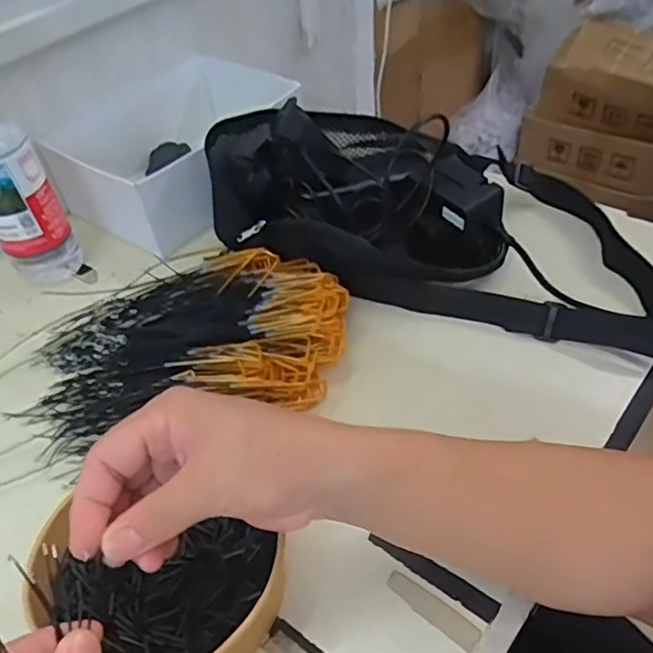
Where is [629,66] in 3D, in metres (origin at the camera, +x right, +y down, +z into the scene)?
(0.646, -0.539, 1.353)

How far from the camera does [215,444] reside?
0.863ft

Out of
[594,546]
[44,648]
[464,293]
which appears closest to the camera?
[44,648]

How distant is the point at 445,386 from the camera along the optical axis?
0.46 m

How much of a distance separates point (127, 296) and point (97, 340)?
4.4cm

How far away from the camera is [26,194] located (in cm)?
52.9

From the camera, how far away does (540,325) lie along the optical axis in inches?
18.87

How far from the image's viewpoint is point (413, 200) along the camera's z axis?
1.773 ft

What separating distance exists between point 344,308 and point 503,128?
1.32 metres

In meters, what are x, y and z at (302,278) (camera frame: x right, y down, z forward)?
(-0.020, -0.036, 0.505)

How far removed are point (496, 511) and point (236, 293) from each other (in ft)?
0.97

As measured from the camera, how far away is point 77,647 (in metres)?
0.24

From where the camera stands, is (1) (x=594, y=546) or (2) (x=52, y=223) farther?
(2) (x=52, y=223)

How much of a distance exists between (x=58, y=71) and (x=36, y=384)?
1.047ft

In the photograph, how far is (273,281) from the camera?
508 mm

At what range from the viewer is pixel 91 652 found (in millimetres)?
238

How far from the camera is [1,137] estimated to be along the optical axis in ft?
1.79

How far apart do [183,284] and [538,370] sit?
0.29 m

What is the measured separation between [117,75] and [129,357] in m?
0.35

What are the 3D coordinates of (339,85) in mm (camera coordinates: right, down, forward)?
(19, -341, 931)

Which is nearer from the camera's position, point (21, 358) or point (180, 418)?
point (180, 418)

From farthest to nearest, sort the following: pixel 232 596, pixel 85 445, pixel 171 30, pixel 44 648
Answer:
1. pixel 171 30
2. pixel 85 445
3. pixel 232 596
4. pixel 44 648

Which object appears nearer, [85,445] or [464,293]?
[85,445]
